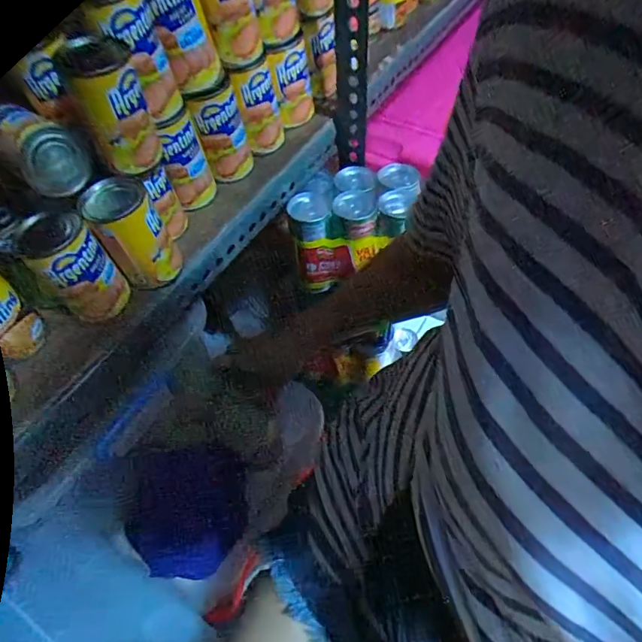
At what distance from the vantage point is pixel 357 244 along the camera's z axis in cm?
52.8

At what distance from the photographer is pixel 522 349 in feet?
0.49

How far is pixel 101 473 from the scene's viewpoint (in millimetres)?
544

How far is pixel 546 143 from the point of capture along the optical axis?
0.463ft

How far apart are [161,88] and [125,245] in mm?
139

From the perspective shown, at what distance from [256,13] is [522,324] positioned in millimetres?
445

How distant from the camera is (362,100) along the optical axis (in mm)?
495

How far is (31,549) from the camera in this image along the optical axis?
0.49 m

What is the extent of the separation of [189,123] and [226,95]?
1.86 inches

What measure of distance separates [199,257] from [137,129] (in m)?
0.14

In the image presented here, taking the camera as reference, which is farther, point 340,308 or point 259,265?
point 340,308

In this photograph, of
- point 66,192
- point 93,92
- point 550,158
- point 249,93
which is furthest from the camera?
point 249,93

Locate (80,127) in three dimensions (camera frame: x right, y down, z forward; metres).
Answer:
(-0.182, -0.147, 0.339)

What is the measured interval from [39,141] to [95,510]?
1.365 ft

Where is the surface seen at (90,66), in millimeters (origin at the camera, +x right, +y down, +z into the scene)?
(-181, -200, 350)

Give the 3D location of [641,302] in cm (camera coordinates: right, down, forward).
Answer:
(8.9, -0.5, 12.4)

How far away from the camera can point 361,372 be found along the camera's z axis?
655 mm

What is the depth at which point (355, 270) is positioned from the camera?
0.56 meters

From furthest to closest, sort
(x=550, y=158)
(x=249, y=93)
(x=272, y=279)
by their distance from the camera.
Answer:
(x=272, y=279)
(x=249, y=93)
(x=550, y=158)

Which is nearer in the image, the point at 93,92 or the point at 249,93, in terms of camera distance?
the point at 93,92

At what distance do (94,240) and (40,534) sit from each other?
360 millimetres

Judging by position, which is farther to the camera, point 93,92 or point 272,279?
point 272,279

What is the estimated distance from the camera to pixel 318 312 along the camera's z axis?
60.3 centimetres
